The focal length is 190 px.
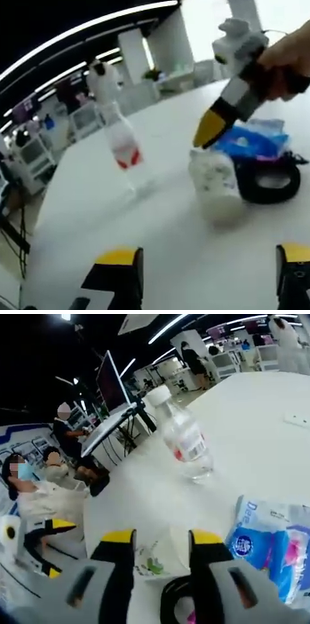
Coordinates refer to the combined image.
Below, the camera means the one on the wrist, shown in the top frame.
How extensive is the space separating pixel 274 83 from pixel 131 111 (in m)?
1.350

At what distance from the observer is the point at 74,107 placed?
2.497 metres

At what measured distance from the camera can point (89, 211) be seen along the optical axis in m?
0.386

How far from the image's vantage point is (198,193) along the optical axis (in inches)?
9.30

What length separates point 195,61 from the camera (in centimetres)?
408.0

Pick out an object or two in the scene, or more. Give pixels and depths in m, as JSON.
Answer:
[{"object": "white cup", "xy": [213, 182], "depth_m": 0.223}]

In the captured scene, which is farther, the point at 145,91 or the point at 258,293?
the point at 145,91

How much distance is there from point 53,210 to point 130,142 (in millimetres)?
336

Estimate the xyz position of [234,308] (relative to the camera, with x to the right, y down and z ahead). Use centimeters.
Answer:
(6.6, 15.0, 12.6)

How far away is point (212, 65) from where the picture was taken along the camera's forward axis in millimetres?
2938

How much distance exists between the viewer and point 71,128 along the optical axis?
2.578 metres

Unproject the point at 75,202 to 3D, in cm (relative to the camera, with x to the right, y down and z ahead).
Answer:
(-20.9, 11.5, 44.5)

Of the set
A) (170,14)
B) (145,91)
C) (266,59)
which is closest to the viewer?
(266,59)

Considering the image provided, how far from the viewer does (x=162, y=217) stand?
0.945 ft

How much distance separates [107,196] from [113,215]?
0.077 meters

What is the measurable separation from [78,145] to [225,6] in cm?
343.9

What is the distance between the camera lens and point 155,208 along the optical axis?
31.4cm

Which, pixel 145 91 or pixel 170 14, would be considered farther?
pixel 170 14
